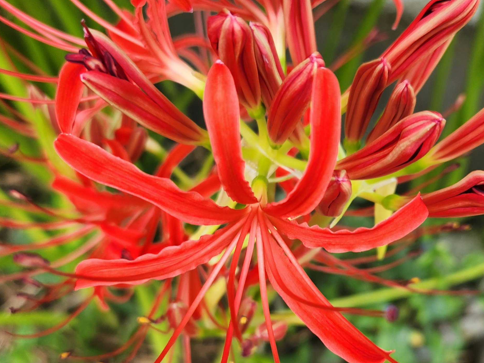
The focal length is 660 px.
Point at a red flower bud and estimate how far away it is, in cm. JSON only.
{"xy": [144, 107], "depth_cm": 14.8}
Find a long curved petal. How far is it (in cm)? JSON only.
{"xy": [139, 183], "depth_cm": 13.8}
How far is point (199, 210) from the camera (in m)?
0.144
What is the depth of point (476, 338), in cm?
38.5
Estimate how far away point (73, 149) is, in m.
0.134
